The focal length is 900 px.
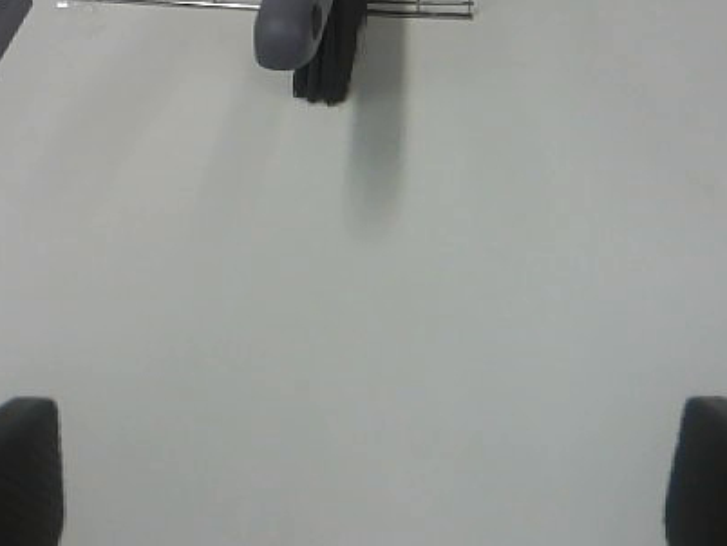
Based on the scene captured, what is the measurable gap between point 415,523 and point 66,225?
0.836 ft

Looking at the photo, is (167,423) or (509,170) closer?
(167,423)

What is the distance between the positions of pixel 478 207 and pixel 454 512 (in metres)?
0.182

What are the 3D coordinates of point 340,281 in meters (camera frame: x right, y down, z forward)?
(-0.012, 0.004, 0.471)

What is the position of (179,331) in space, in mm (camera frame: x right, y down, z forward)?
(-91, 29, 451)

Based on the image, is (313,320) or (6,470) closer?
(6,470)

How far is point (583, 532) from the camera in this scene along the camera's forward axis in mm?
381

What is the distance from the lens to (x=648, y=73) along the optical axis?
582 mm

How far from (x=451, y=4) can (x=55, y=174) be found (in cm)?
29.8

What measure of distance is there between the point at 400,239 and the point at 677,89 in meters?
0.220

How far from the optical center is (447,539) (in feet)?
1.248

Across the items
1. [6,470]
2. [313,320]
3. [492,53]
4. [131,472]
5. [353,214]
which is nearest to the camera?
[6,470]

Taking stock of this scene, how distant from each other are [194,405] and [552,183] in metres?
0.237

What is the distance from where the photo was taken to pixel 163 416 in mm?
420

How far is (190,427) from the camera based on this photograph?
16.40 inches

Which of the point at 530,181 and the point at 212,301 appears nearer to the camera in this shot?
the point at 212,301

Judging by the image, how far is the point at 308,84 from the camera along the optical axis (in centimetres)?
57.0

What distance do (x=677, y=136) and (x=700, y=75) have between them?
2.62 inches

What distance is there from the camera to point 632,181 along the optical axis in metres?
0.516

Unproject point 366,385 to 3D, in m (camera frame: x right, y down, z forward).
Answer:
(0.001, 0.053, 0.429)

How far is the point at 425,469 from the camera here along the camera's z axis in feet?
1.315

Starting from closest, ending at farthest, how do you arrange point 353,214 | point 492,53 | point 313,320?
1. point 313,320
2. point 353,214
3. point 492,53

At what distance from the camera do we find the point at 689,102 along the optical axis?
561mm
